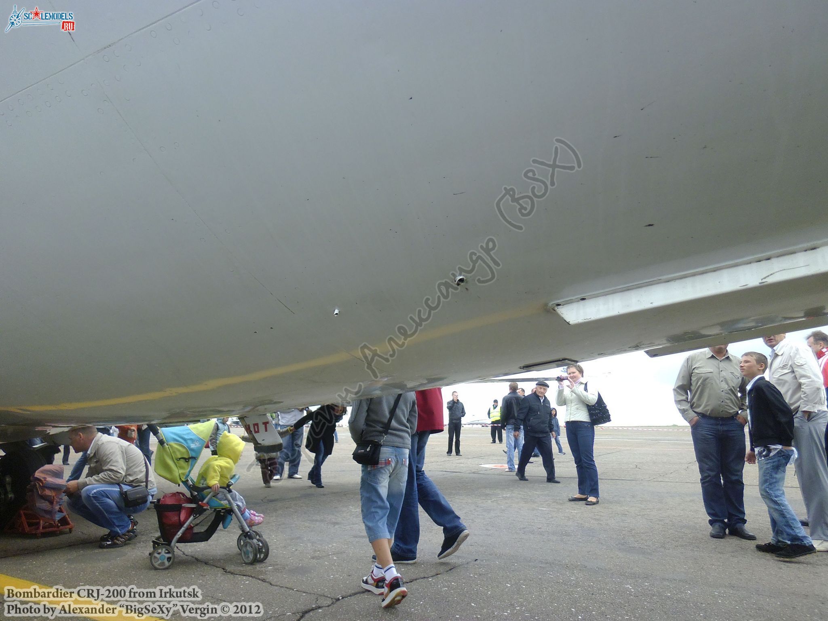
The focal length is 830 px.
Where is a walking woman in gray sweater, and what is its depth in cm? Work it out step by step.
Position in the image: (384, 484)
Opposite edges: (383, 606), (387, 396)
Size in the image = sqrt((387 - 383)^2 + (606 - 396)^2) = 210 px
Real size: about 121.6 cm
Distance from the camera = focal length * real size / size in the image = 830 * 121.6 / 210 = 480.6 cm
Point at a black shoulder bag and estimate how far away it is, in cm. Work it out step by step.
Position in the image: (372, 445)
Opposite edges: (360, 463), (402, 393)
Size in the image = sqrt((402 - 360)^2 + (463 - 393)^2) = 82 px
Real size: about 45.8 cm
Distance from the camera = focal length * real size / size in the image = 830 * 45.8 / 82 = 463.6 cm
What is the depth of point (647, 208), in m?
2.704
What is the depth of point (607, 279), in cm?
289.5
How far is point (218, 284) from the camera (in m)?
3.076
